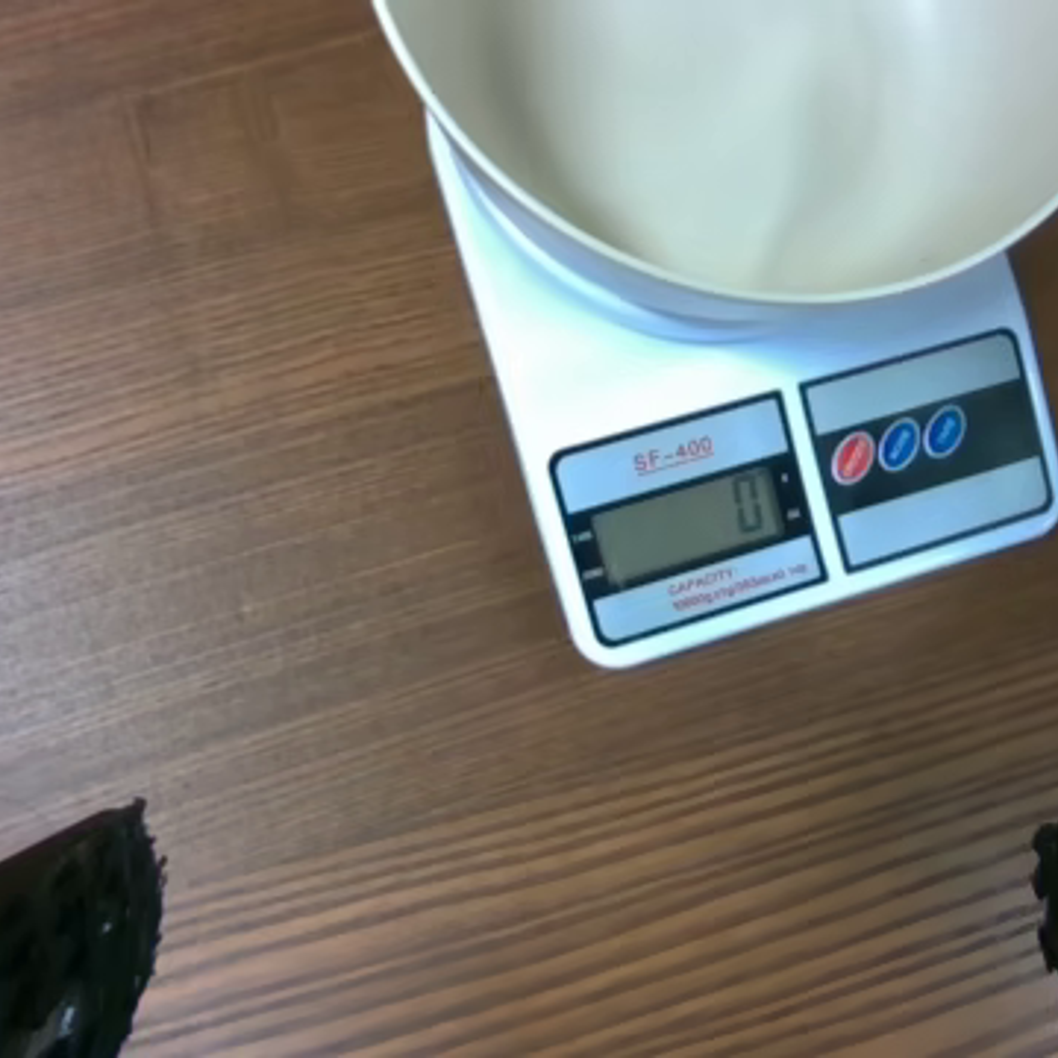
object length the display (centimeters) = 5.1
the display width across (centimeters) = 2.0
the display distance from viewpoint (centimeters) = 26.2
Distance (the display at (695, 524), the scale at (792, 465)) (centimeters) = 3.2
